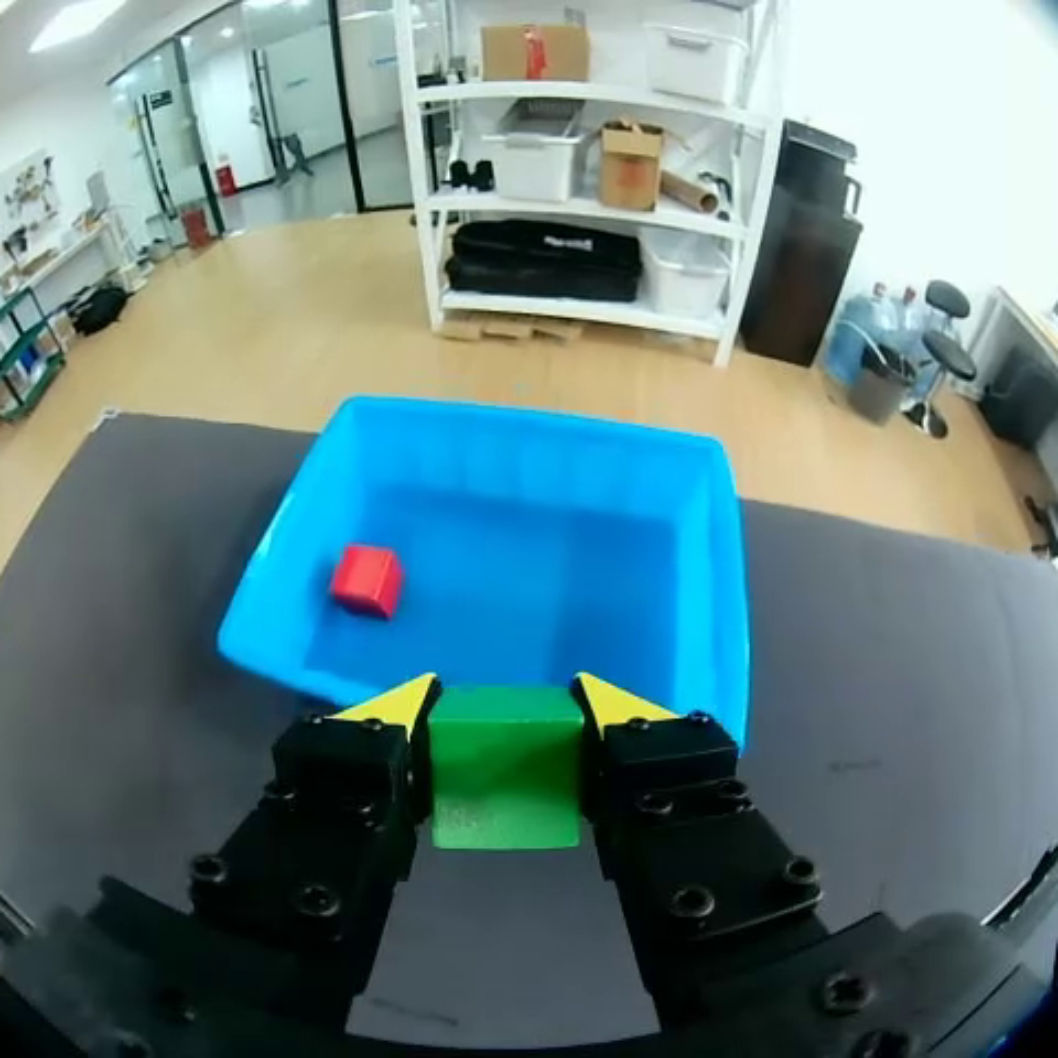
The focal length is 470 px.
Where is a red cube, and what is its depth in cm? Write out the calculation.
Pixel: (366, 578)
Edges: (360, 611), (376, 546)
Size in pixels = sqrt((376 - 360)^2 + (611 - 546)^2) = 67 px
Physical size: about 3.6 cm
Distance from the camera = focal length * physical size / size in pixels = 470 * 3.6 / 67 = 25.3 cm
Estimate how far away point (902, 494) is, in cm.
121.6
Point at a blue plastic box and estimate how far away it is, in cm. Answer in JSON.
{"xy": [569, 545], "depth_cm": 28.4}
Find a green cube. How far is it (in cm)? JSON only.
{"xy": [505, 743], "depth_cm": 9.0}
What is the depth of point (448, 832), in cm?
8.6
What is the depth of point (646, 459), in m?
0.255
